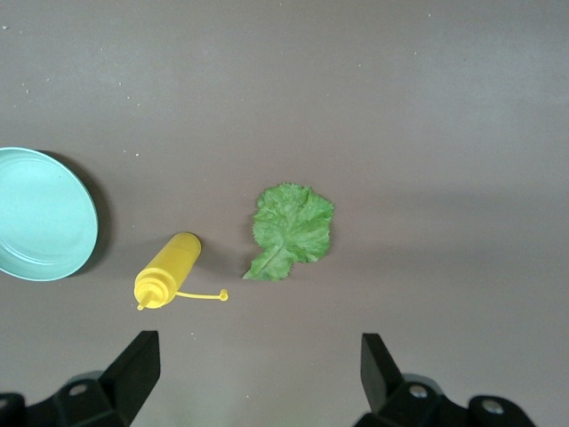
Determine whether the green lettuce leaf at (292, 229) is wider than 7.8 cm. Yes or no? yes
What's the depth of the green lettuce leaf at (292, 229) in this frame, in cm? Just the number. 49.7
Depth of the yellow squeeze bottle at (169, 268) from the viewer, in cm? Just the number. 40.0
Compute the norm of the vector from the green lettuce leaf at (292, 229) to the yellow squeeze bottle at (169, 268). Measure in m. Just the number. 0.179
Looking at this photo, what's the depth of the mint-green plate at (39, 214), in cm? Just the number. 50.9
